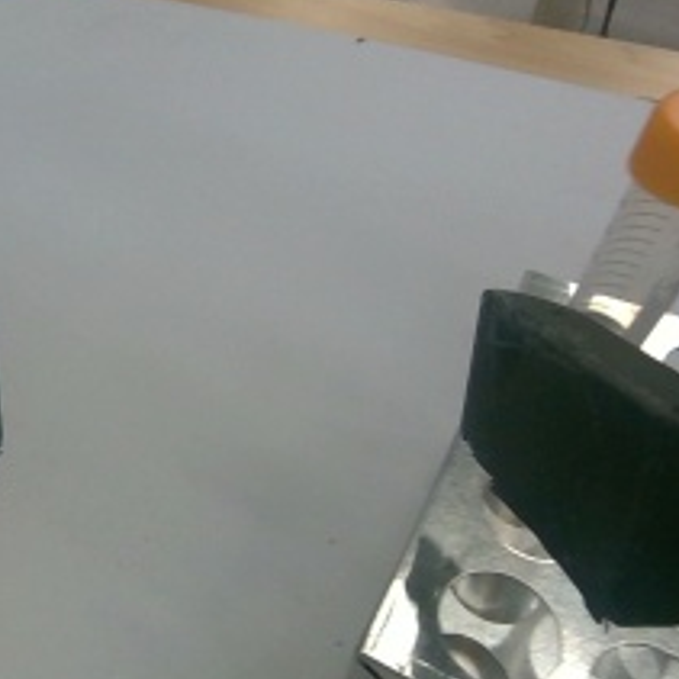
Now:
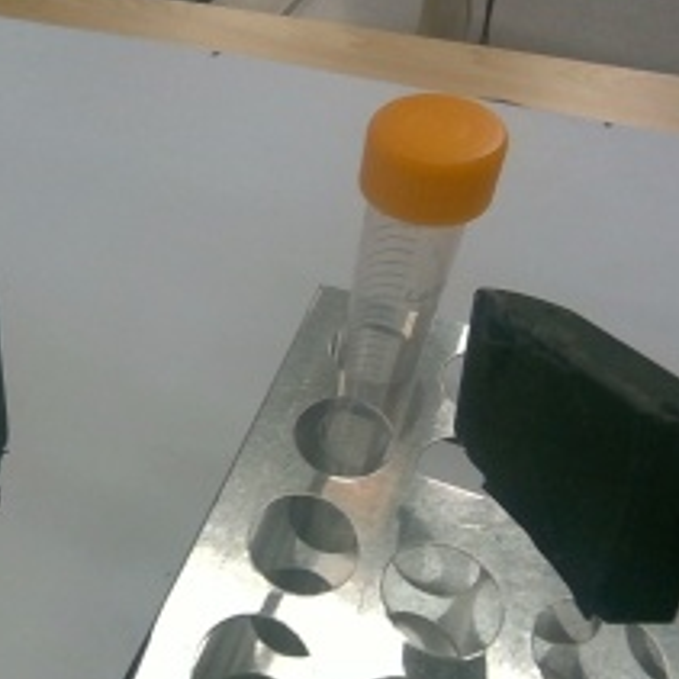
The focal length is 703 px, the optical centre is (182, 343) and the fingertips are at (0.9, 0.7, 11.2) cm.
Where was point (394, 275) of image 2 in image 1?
[629, 264]
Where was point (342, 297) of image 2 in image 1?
[553, 284]
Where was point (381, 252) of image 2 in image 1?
[622, 240]
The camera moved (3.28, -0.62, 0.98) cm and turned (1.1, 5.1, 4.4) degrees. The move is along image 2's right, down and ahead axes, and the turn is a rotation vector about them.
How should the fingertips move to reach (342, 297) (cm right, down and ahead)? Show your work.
Match in image 1: (553, 284)
Lens distortion: small
Corrected for the turn = (553, 284) rotated by (-1.1, -5.1, -4.4) degrees = (471, 275)
Disparity in x = 471 - 342 = 129 px
Pixels from centre = 471 - 182 = 289 px
Depth = (focal length * move right - pixels from centre * move ahead) / disparity = (703 * 3.28 - 289 * 0.98) / 129 = (2305.84 - 283.22) / 129 = 2022.62 / 129 = 15.7 cm
Right of the camera = (x - centre x) * depth / focal length = (342 - 182) * 15.7 / 703 = 3.6 cm
Down from the camera = (y - centre y) * depth / focal length = (297 - 343) * 15.7 / 703 = -1.0 cm
From the fingertips = (right, down, depth) - fingertips = (3.6, -1.0, 15.7) - (0.9, 0.7, 11.2) = (2.7, -1.7, 4.5) cm
Between the fingers? no
